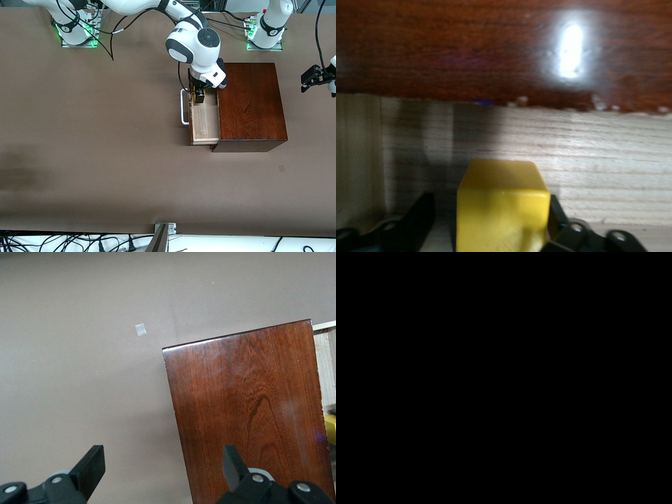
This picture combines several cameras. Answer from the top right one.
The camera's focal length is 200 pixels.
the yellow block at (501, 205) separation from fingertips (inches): 2.3
